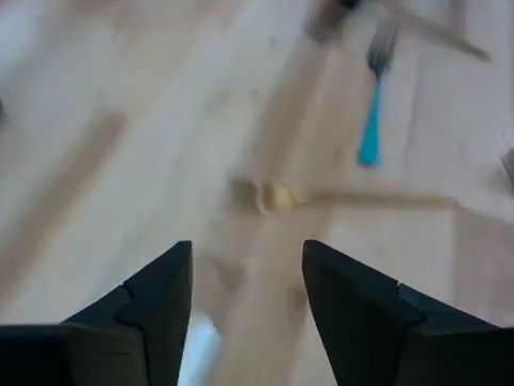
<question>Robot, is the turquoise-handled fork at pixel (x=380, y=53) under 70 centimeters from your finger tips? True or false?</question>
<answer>True.</answer>
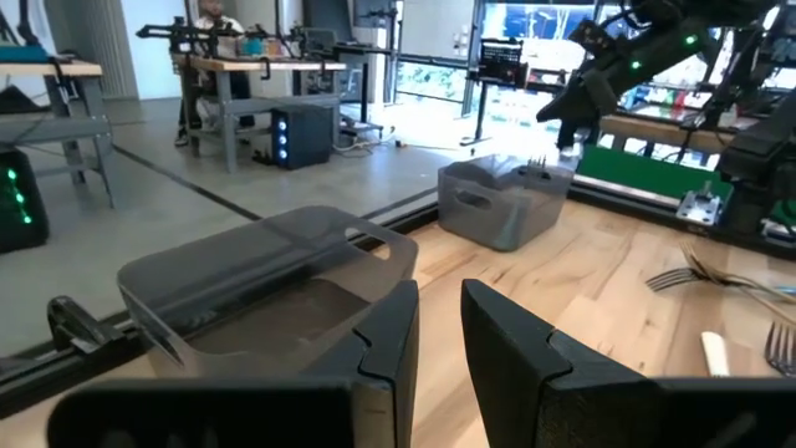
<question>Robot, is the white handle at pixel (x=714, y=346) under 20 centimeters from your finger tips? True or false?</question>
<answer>False.</answer>
